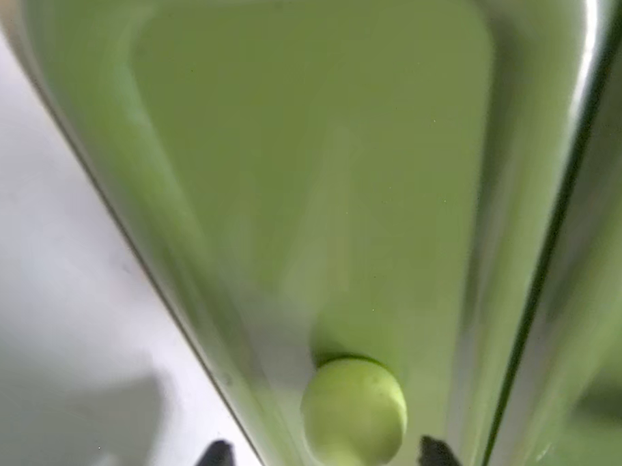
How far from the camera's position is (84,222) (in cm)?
8.0

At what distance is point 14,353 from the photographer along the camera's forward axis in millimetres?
67

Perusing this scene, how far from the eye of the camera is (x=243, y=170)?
0.06 m

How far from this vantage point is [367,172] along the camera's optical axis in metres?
0.06

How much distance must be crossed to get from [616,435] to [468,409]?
0.04 metres

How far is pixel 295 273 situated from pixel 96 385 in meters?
0.04

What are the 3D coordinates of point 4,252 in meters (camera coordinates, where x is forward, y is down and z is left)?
(0.065, 0.002, 0.041)

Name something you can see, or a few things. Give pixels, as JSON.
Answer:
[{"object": "round light-green knob", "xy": [353, 415]}]

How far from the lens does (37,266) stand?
7.0cm

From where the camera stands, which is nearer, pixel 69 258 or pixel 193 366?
pixel 69 258

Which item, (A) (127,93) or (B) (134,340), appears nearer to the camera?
(A) (127,93)

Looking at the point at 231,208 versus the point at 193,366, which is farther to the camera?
the point at 193,366

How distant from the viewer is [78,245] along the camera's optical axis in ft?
0.26

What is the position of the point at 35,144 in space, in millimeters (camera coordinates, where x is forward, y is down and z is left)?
(68, -12, 39)

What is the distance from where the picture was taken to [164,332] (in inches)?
4.14

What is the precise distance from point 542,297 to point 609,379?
26 millimetres

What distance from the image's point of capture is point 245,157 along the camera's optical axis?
0.06 metres

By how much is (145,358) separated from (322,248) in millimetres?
49
